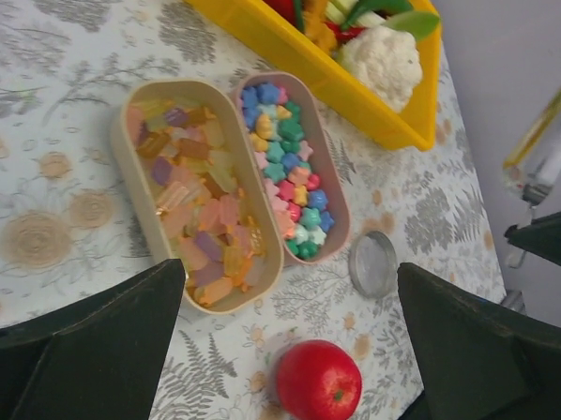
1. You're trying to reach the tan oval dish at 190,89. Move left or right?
left
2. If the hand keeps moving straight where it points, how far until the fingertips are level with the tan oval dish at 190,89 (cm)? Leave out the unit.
20
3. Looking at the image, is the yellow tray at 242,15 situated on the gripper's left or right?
left
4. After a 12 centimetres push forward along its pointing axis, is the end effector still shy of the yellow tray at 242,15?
yes
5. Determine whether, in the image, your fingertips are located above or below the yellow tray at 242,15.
below
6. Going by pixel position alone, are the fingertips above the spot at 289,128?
no
